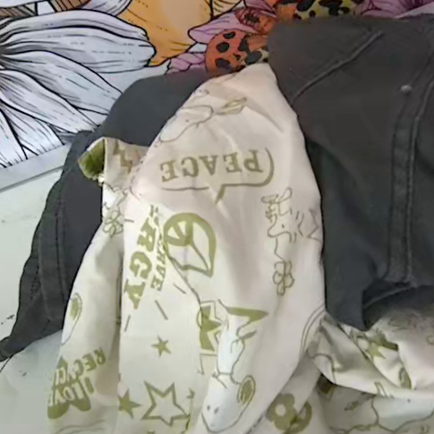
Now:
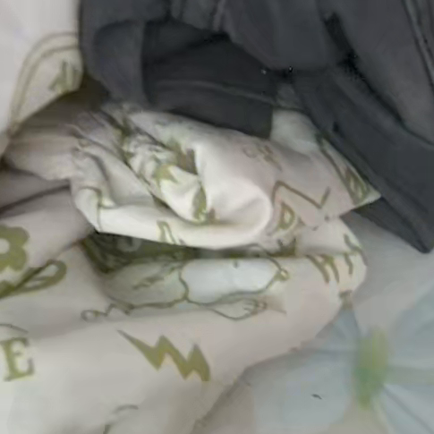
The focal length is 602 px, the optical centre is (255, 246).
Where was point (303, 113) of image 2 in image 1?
out of view
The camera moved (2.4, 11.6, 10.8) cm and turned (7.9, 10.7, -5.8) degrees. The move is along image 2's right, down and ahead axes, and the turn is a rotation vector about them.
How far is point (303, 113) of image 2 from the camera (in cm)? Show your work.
Same point in image 1: out of view, so can't triangulate
Estimated depth ≈ 22.2 cm
